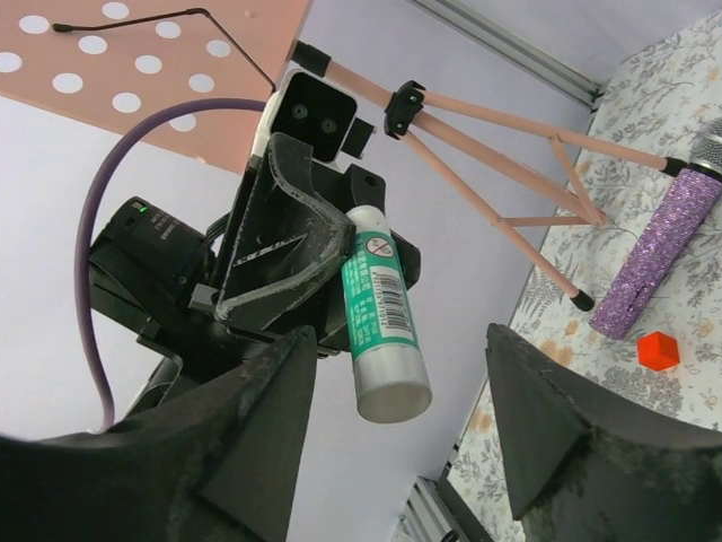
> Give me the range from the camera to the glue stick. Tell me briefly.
Approximately 12.2 cm.
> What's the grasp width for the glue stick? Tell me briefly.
roughly 1.8 cm
